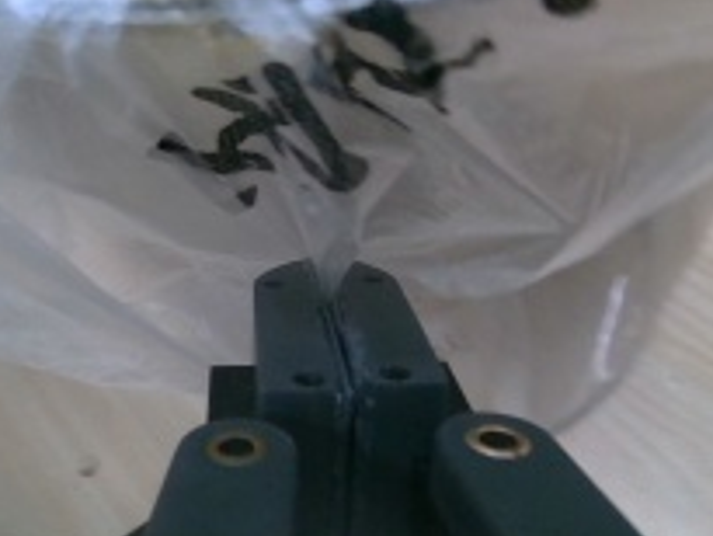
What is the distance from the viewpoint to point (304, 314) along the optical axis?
3.83 inches

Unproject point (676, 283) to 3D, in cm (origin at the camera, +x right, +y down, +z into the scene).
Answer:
(8.8, 0.4, 22.4)

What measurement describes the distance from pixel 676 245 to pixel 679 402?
0.157ft

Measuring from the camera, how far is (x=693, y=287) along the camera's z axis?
0.734ft

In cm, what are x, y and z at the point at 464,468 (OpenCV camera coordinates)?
(0.9, 1.8, 7.0)

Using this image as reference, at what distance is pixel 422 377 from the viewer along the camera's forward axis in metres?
0.08

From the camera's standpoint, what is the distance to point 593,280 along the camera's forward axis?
0.729 feet

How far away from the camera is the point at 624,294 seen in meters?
0.22

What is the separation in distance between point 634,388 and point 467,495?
0.512 feet

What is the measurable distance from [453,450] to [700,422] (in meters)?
0.15

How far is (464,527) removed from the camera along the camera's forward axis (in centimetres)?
6.7

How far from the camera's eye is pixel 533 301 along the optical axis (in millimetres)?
218

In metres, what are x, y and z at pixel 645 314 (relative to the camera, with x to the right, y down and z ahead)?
(0.078, 0.013, 0.220)

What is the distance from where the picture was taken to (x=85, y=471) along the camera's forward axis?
21.2 centimetres

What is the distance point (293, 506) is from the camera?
2.51 inches
